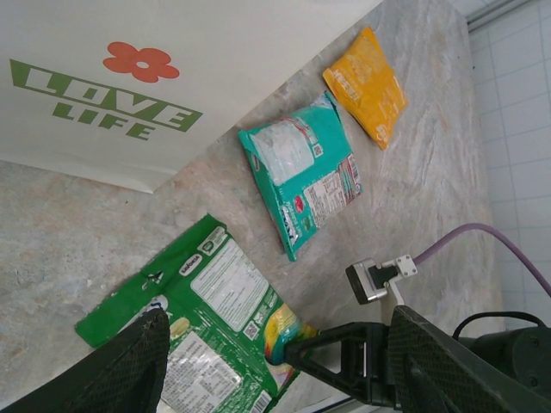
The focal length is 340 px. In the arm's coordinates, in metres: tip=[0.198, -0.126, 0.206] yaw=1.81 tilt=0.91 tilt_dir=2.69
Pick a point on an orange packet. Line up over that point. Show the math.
Orange packet: pixel (360, 79)
Going straight down, the gripper lands at: (108, 291)
Error right in the image ≈ 0.278 m
Error up in the image ≈ 0.258 m
Image right, in the arm's axes = (cos(yaw), sin(yaw)) = (cos(1.81), sin(1.81)) = (-0.237, 0.972)
Image up, in the arm's axes = (-sin(yaw), cos(yaw)) = (-0.972, -0.237)
Move = error right × image right + error up × image up = 0.278 × (-0.237, 0.972) + 0.258 × (-0.972, -0.237) = (-0.317, 0.209) m
Target = tip + move = (0.198, -0.126) + (-0.317, 0.209) = (-0.119, 0.083) m
Distance to move = √((-0.317)² + 0.209²) = 0.380 m
Lined up to begin with (within 0.02 m)? 0.380 ≥ 0.02, so no
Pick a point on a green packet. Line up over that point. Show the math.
Green packet: pixel (299, 154)
Going straight down, the gripper lands at: (108, 291)
Error right in the image ≈ 0.164 m
Error up in the image ≈ 0.131 m
Image right, in the arm's axes = (cos(yaw), sin(yaw)) = (cos(1.81), sin(1.81)) = (-0.237, 0.972)
Image up, in the arm's axes = (-sin(yaw), cos(yaw)) = (-0.972, -0.237)
Move = error right × image right + error up × image up = 0.164 × (-0.237, 0.972) + 0.131 × (-0.972, -0.237) = (-0.166, 0.128) m
Target = tip + move = (0.198, -0.126) + (-0.166, 0.128) = (0.032, 0.002) m
Distance to move = √((-0.166)² + 0.128²) = 0.210 m
Lined up to begin with (within 0.02 m)? 0.210 ≥ 0.02, so no
